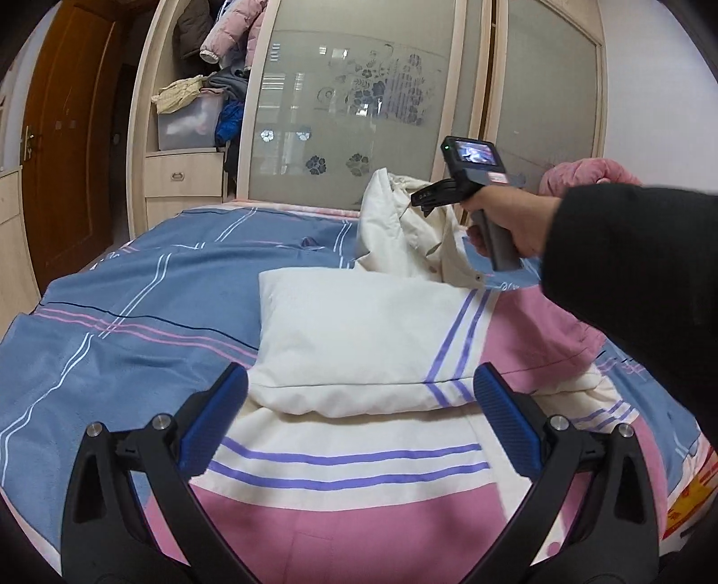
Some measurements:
> I wonder if the blue striped blanket at pixel column 135, row 306 is further away from the camera than the spot at column 386, row 488.
Yes
> Depth reading at the spot at column 295, row 283? Give it in m.
0.302
> Please determine whether the spot at column 317, row 429 is closer to the camera than the spot at column 256, row 75.
Yes
> How far away does the spot at column 434, row 163 sit from the point where this was shot? Give it in m.
1.024
> What distance is the spot at column 186, row 138 from the camera at? Give it in m.
0.901
